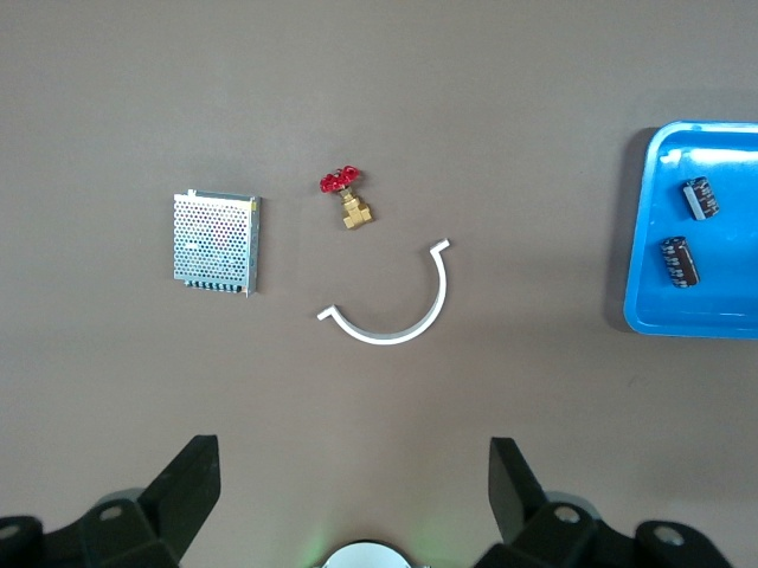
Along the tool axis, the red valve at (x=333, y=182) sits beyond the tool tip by 0.413 meters.
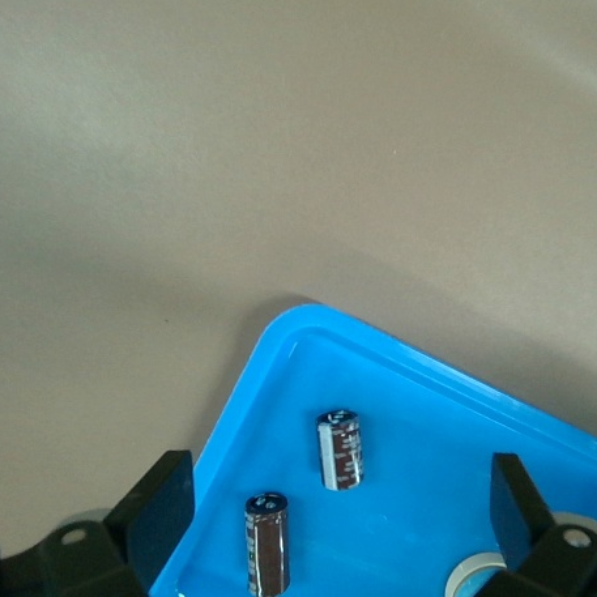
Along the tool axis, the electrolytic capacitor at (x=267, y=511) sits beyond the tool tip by 0.167 meters.
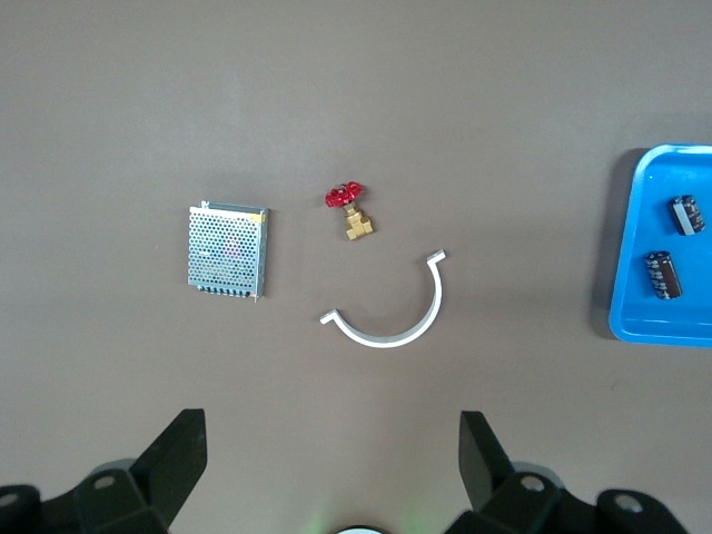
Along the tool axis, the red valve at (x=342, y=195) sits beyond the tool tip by 0.413 meters.
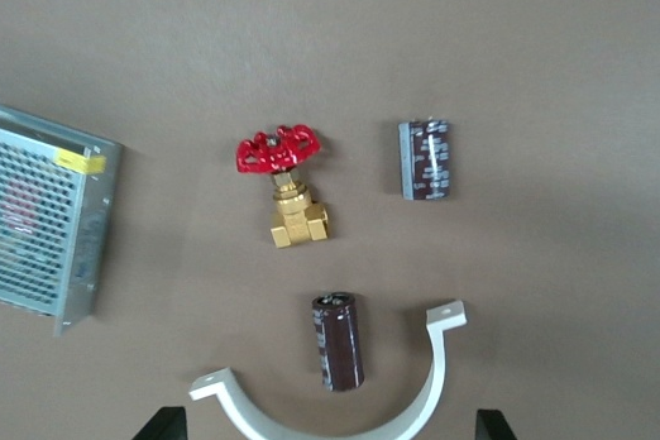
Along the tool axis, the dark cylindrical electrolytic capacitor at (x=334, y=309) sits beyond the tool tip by 0.157 meters.
